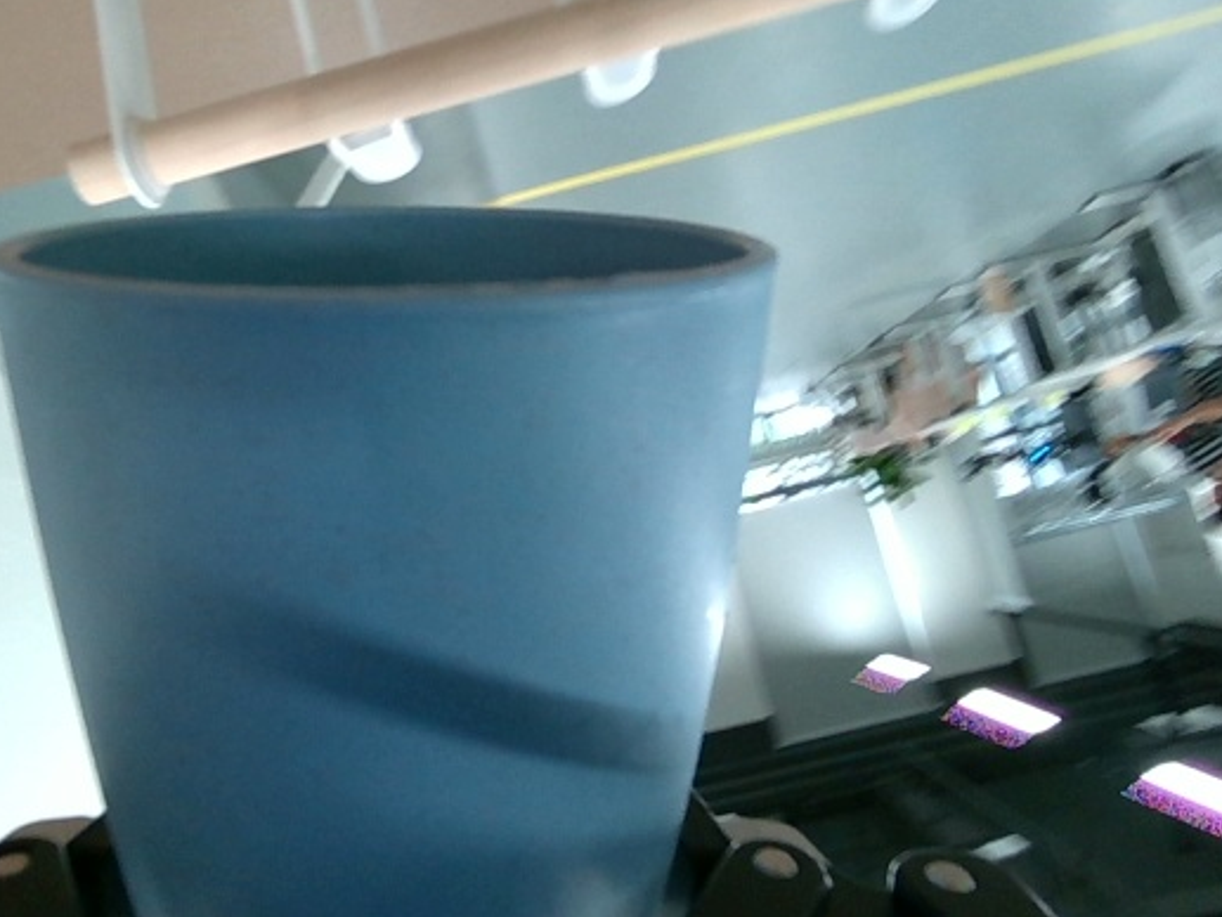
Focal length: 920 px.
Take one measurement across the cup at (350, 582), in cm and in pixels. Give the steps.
True span ≈ 6.3 cm
Endpoints: (53, 582), (729, 582)
Span in the image = 729 − 53 = 676 px
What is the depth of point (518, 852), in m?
0.08
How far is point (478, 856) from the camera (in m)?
0.08
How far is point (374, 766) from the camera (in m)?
0.08
